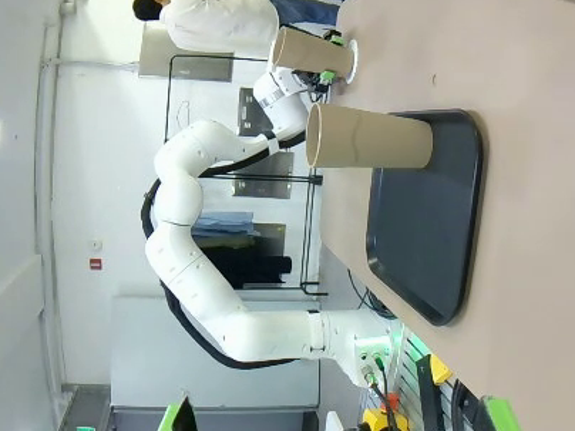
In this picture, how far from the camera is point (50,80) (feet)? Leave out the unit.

12.7

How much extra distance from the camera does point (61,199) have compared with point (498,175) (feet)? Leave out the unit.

12.1

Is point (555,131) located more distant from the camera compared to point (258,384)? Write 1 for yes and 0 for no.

0

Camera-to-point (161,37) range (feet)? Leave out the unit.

13.7

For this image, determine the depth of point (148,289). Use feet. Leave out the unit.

14.5

